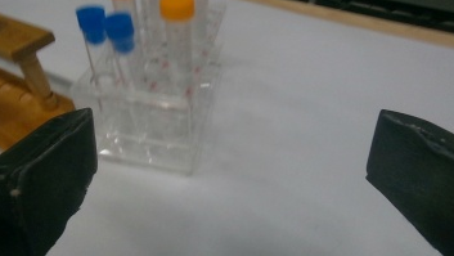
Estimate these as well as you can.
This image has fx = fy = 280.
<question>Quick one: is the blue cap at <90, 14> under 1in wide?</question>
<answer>Yes.</answer>
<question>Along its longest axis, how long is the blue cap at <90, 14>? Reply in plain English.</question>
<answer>around 0.8in</answer>
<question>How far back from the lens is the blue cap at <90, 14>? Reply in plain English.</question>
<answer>Looks like 6.2in.</answer>
